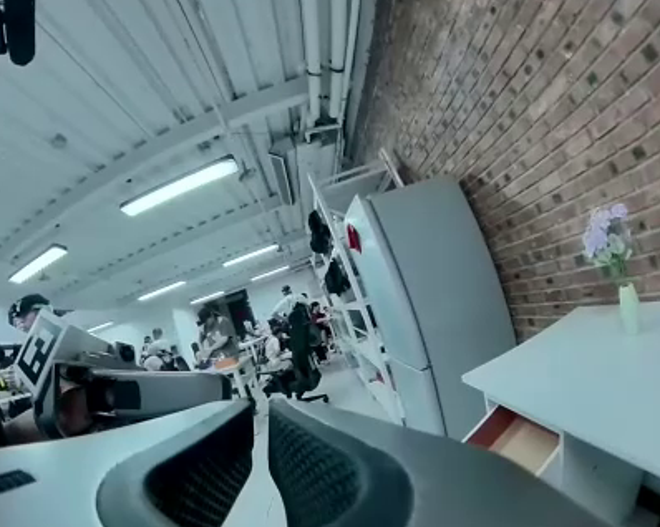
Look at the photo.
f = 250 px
point column 203, row 227 or point column 385, row 72 nearer camera:
Point column 385, row 72
foreground pick, point column 55, row 426 vs point column 490, row 284:
Point column 55, row 426
point column 300, row 363/point column 441, row 106 farther from lens:
Point column 300, row 363
camera-to-point column 75, row 194 distance:
1.63 m
dist point column 490, row 284 to point column 75, row 194:
3.43 m
